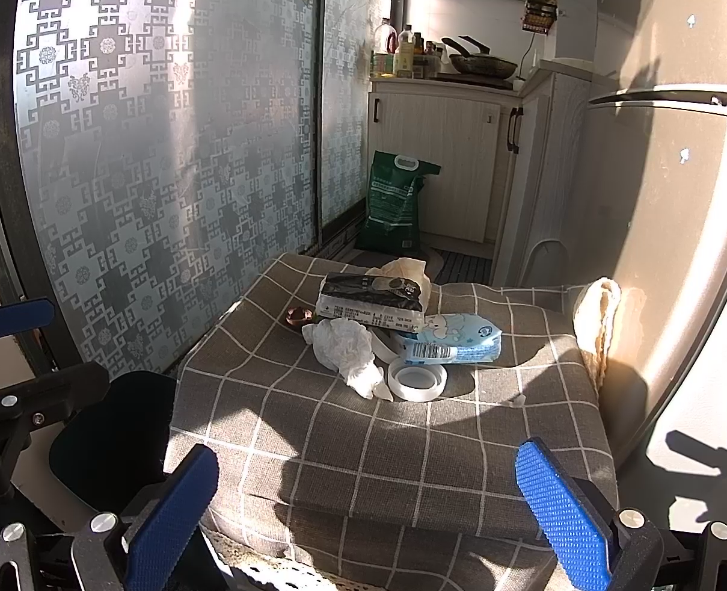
Farther one, point (192, 43) or point (456, 89)? Reply in plain English.
Point (456, 89) is further.
What distance is point (274, 431) from the camera at? (in millimetres) Reply in plain English.
It's 194 mm away.
how far between point (456, 98) and point (379, 185)
(in millimetres) Reply in plain English.
477 mm or so.
Checking: how far is point (456, 98) from my camera right now? (in millimetres) Reply in plain English.
About 1257 mm.
Give me the range from the camera to point (95, 393). (in millimetres) Reply in plain English.
Its depth is about 120 mm.
Need depth of point (379, 185) from the camera. (in millimetres) Reply in plain English.
About 1455 mm.
Distance of point (274, 431) relative to point (456, 89)? (in millimetres) Reply in plain English.
Roughly 1431 mm in a straight line.
